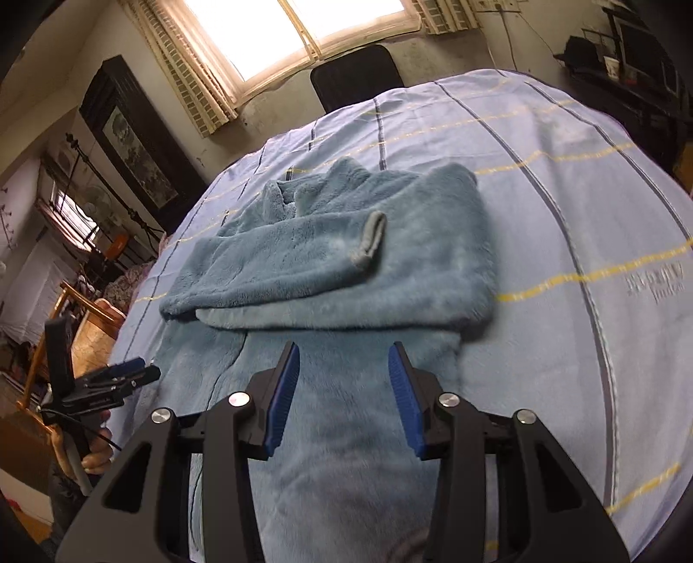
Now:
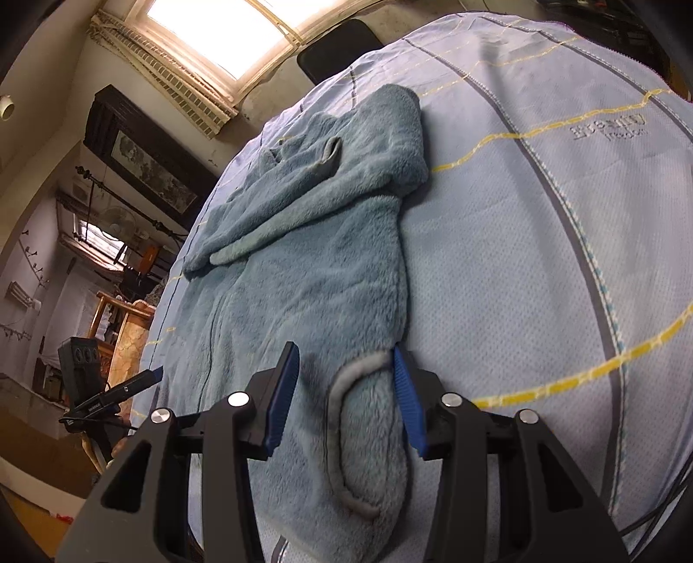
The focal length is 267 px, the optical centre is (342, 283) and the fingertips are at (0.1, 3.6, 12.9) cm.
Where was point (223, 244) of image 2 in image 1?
[217, 305]
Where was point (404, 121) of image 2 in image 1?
[480, 233]
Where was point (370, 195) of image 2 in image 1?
[431, 327]
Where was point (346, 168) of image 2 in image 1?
[399, 272]
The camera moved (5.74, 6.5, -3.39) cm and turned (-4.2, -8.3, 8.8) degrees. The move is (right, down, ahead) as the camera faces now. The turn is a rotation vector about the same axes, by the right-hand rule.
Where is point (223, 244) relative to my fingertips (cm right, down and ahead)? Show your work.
Match in image 1: (217, 305)
Lens distortion: too large to triangulate
Depth: about 29.5 cm
Right of the camera: about -14.2 cm
Down from the camera: about -4.7 cm
From the fingertips = (right, down, depth) - fingertips = (-14.2, -4.7, 29.5) - (0.1, 3.6, 12.9) = (-14.3, -8.3, 16.6) cm
If I closed now, would that point be between the fingertips? no
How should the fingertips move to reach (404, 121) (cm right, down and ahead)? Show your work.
Match in image 1: (480, 233)
Lens distortion: large, but it has little effect on this depth
Without the rotation = (480, 233) rotated by (4.2, 8.3, -8.8) degrees = (524, 181)
Disparity in x = 524 - 404 = 120 px
Pixels from centre = 524 - 342 = 182 px
Depth = (focal length * move right - pixels from centre * move ahead) / disparity = (267 * 5.74 - 182 * (-3.39)) / 120 = (1532.58 - (-616.98)) / 120 = 2149.56 / 120 = 17.9 cm
Right of the camera: about 4.9 cm
Down from the camera: about -12.8 cm
From the fingertips = (right, down, depth) - fingertips = (4.9, -12.8, 17.9) - (0.1, 3.6, 12.9) = (4.8, -16.4, 5.0) cm
If I closed now, would that point be between the fingertips? no
